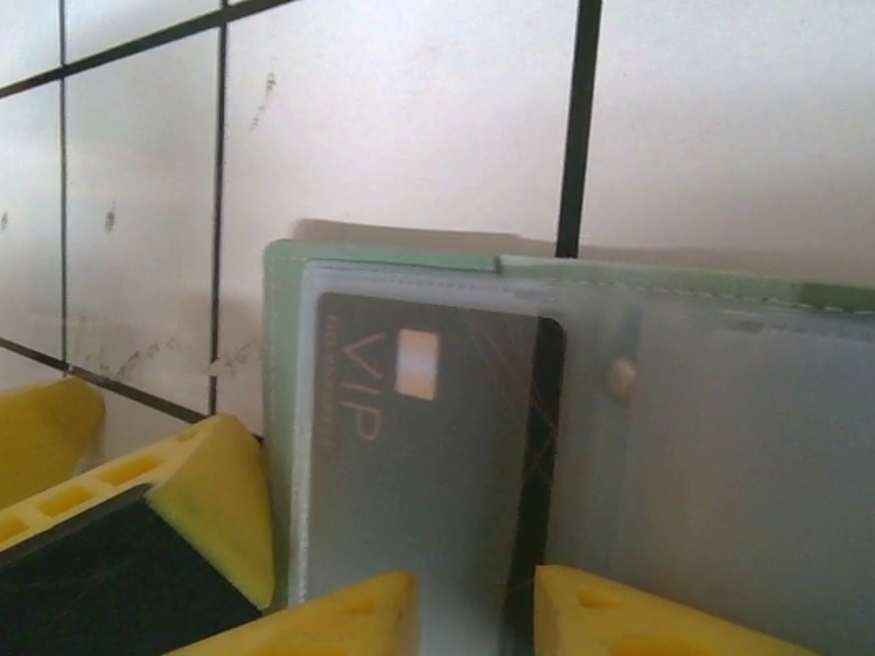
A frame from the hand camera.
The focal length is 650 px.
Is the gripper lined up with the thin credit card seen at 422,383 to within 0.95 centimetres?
no
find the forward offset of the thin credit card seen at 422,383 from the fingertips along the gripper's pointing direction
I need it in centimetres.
approx. 2.8 centimetres
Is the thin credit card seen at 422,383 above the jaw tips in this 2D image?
yes
